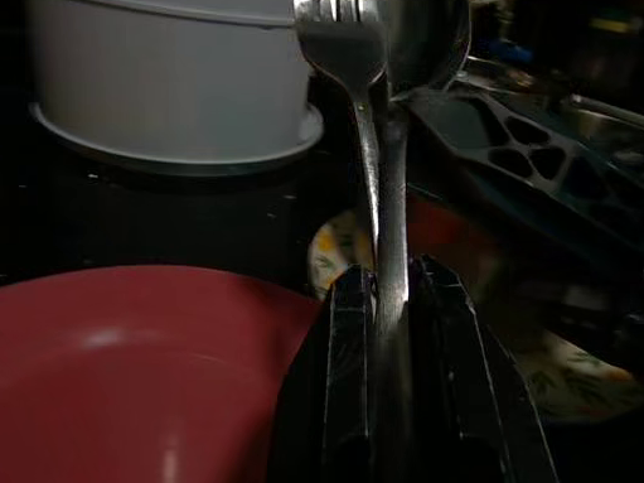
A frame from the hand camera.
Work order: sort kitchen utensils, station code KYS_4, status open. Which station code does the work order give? KYS_4
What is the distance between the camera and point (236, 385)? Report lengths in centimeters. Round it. 20 centimetres
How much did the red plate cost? Can't tell from the photo.
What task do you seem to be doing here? Picking up or moving cutlery.
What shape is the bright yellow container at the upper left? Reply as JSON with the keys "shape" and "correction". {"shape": "round", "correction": "The container at the upper left is white or light grey, not bright yellow."}
